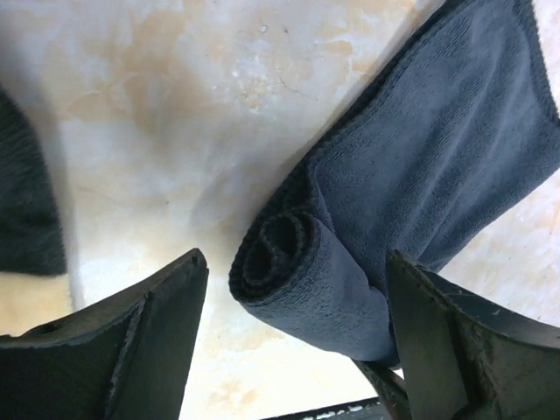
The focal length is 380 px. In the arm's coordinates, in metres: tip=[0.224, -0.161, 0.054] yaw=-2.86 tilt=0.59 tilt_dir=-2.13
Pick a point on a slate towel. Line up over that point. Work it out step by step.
Slate towel: pixel (450, 139)
Spot straight below the gripper: (285, 247)
Offset right in the image ≈ 0.113 m
Offset up in the image ≈ 0.024 m
Image right, in the arm's axes = (cos(yaw), sin(yaw)) = (cos(-2.86), sin(-2.86)) = (-0.961, -0.278)
Image up, in the arm's axes = (-sin(yaw), cos(yaw)) = (0.278, -0.961)
Move = offset right * image right + offset up * image up = 0.113 * (-0.961, -0.278) + 0.024 * (0.278, -0.961) = (-0.102, -0.054) m
New position = tip + move = (0.224, -0.161) + (-0.102, -0.054) = (0.122, -0.215) m
Distance to move = sqrt((-0.102)^2 + (-0.054)^2) = 0.115 m
Lined up already (within 0.02 m)? 0.115 >= 0.02, so no
